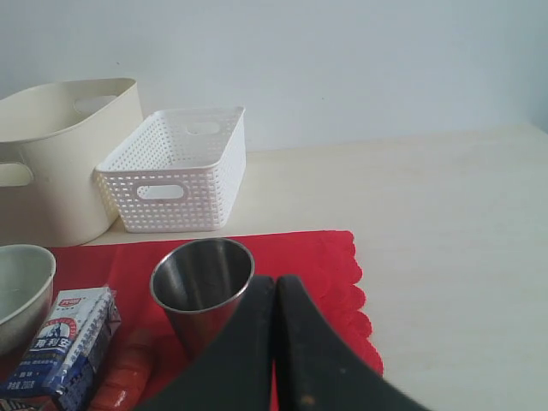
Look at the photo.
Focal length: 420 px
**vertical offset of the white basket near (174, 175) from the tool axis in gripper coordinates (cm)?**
7.4 cm down

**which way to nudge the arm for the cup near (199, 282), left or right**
Left

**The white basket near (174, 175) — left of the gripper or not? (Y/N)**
Y

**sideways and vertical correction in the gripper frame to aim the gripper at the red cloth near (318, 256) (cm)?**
4.9 cm right and 14.2 cm down

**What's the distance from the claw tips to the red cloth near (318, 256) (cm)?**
31.7 cm

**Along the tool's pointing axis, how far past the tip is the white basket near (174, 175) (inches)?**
13.3 in

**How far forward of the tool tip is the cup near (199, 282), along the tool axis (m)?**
0.206 m

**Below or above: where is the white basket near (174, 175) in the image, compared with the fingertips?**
Above

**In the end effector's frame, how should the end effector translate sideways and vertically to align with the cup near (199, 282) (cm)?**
6.1 cm left and 12.5 cm down

